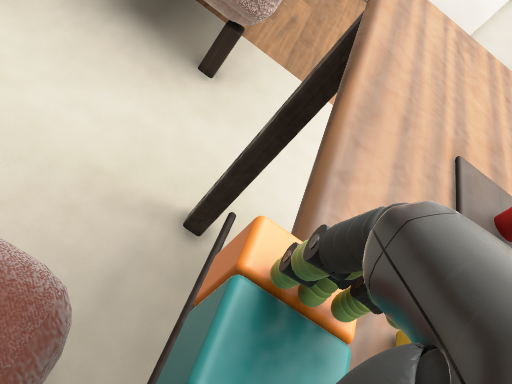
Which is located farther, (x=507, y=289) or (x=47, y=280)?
(x=47, y=280)

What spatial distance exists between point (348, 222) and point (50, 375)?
90.8 cm

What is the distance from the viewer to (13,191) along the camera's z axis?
3.477 feet

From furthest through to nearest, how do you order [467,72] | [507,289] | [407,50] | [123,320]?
[123,320] → [467,72] → [407,50] → [507,289]

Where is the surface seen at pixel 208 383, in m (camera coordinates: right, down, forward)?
(-0.018, 0.072, 0.184)

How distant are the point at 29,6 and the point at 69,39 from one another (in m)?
0.140

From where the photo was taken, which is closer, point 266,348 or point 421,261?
point 421,261

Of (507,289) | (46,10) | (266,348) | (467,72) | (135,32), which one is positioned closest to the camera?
(507,289)

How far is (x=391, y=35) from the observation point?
62.8 centimetres

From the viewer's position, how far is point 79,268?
3.429 feet

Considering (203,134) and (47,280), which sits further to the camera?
(203,134)

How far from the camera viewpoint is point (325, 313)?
0.234m

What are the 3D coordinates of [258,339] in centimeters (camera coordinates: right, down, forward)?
(0.1, 6.2, 20.6)

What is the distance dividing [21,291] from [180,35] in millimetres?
1224

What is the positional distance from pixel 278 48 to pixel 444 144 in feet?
5.276

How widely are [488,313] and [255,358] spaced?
0.425ft

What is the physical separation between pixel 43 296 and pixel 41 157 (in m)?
0.540

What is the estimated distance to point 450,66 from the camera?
0.684m

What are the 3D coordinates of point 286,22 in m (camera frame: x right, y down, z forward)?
(0.137, -0.763, 2.209)

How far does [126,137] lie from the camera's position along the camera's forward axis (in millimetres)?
1312

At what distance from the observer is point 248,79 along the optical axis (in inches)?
69.50

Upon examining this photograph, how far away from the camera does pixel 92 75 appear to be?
136.8 centimetres

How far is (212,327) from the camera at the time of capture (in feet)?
0.657
